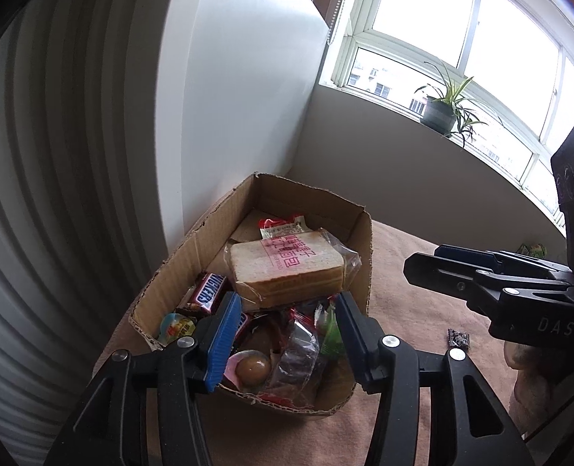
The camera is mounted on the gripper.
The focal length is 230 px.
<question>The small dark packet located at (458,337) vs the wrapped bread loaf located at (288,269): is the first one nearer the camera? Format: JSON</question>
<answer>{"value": false}</answer>
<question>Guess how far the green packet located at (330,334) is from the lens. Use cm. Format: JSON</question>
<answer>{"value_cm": 17.9}</answer>
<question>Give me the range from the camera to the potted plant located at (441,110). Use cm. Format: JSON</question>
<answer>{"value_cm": 60.0}</answer>
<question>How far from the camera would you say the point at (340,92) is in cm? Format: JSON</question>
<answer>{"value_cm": 62.1}</answer>
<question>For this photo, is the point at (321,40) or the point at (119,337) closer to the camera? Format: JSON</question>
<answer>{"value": "point at (119,337)"}</answer>
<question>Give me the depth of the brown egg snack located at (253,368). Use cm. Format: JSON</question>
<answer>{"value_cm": 16.2}</answer>
